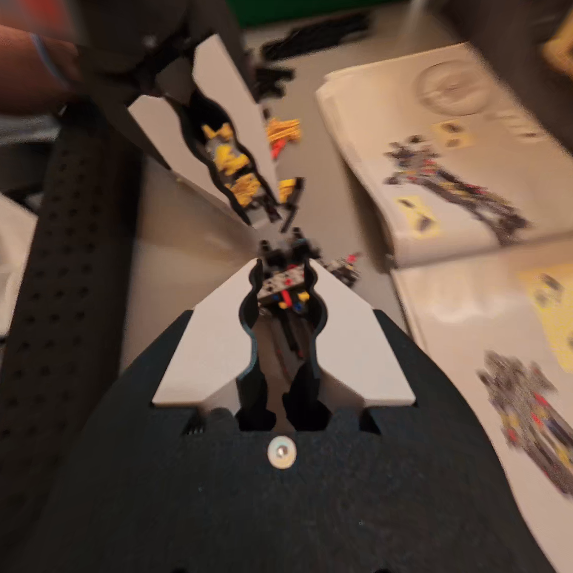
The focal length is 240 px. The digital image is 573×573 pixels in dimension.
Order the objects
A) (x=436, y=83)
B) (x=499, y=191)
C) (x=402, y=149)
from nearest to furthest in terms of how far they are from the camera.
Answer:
(x=499, y=191) < (x=402, y=149) < (x=436, y=83)

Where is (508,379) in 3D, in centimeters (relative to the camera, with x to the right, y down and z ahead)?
(16.9, 7.1, 18.3)

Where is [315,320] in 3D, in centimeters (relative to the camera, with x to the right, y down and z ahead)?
(1.3, 1.5, 10.8)

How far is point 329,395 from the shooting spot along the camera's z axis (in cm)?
7.0

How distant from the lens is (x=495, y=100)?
26.2 centimetres

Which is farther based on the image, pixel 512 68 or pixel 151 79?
pixel 512 68

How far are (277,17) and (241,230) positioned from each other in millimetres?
322

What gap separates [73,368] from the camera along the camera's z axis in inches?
7.69

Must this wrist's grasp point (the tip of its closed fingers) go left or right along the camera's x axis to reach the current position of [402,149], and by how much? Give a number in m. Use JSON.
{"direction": "right", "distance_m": 0.121}

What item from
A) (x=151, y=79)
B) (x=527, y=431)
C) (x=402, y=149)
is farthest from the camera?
(x=402, y=149)

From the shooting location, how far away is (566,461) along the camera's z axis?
0.543ft

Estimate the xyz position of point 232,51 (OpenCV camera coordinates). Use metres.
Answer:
(-0.033, -0.141, 0.144)

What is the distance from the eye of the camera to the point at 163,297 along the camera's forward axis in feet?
0.755

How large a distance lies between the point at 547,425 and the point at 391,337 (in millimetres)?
195

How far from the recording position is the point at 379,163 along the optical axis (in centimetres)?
24.3

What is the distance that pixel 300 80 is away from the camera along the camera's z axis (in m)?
0.300

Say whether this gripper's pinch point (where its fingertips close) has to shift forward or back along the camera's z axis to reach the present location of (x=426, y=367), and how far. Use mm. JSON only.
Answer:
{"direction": "back", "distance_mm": 81}

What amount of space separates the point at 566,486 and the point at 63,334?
39.1 centimetres

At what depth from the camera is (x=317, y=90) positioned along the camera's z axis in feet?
0.950

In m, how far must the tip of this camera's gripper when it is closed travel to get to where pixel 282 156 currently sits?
0.174

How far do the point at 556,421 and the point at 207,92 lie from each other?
0.327 meters

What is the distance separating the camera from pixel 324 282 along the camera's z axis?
110mm

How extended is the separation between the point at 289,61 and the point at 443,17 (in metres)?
0.199

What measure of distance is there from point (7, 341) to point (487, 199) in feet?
1.427

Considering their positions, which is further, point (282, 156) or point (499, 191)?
point (282, 156)

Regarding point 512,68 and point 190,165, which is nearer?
point 190,165

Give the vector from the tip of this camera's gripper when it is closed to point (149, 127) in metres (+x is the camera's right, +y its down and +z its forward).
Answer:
(-0.087, -0.087, 0.003)
